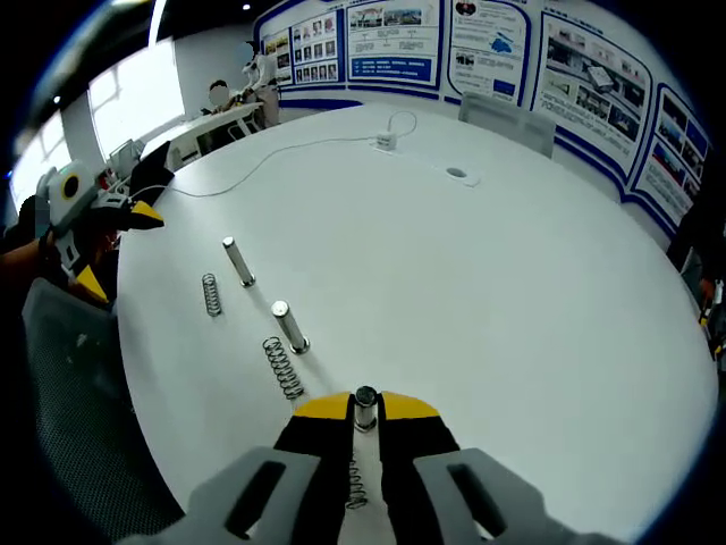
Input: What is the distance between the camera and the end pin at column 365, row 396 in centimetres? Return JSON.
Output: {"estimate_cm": 11.5}
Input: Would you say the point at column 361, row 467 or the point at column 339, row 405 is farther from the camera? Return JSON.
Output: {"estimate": "point at column 361, row 467"}
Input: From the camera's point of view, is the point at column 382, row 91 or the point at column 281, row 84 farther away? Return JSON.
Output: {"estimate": "point at column 281, row 84"}
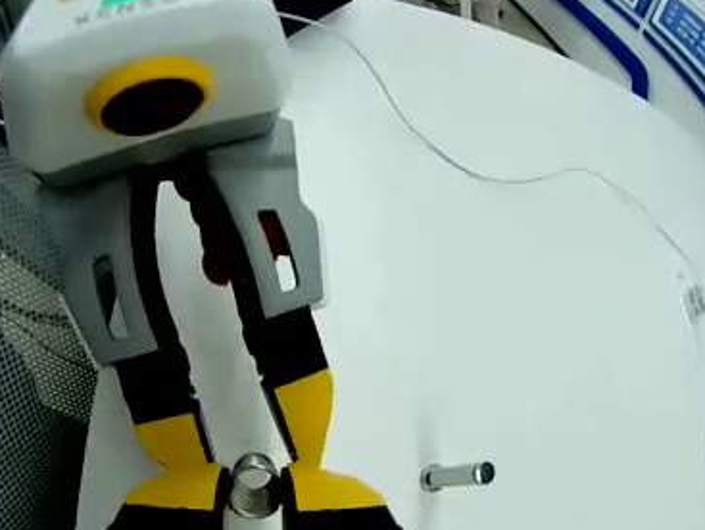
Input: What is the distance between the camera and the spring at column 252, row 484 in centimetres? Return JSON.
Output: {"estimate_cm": 10.6}
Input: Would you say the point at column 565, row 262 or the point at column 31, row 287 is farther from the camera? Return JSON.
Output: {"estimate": "point at column 565, row 262"}
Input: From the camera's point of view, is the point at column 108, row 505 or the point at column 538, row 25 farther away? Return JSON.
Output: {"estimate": "point at column 538, row 25"}
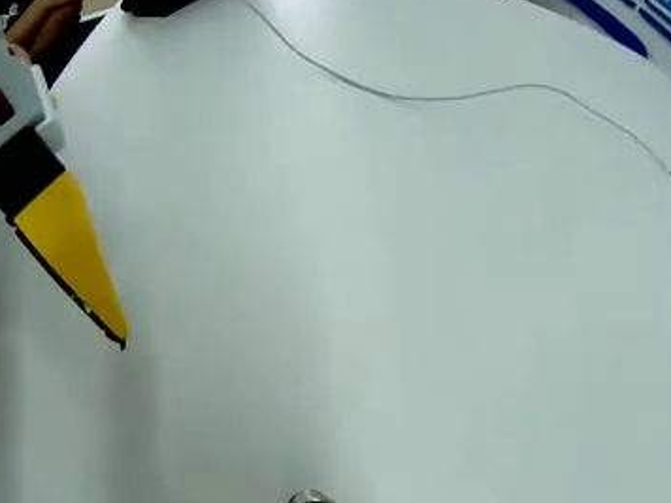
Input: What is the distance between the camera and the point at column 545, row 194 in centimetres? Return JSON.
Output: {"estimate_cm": 24.0}
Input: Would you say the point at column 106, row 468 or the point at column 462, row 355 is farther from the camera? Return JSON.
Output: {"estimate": "point at column 462, row 355"}
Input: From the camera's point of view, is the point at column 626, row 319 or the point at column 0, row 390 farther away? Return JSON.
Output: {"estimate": "point at column 626, row 319"}
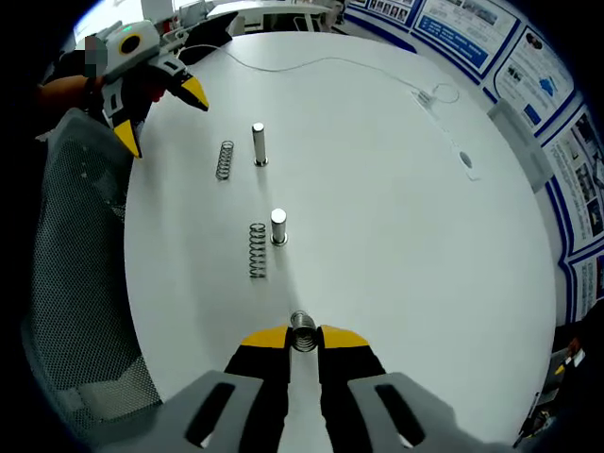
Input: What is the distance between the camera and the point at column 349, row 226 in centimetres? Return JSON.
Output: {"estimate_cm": 21.0}
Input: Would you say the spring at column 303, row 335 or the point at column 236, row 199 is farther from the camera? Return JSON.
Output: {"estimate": "point at column 236, row 199"}
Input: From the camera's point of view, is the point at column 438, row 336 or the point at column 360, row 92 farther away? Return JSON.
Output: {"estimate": "point at column 360, row 92"}
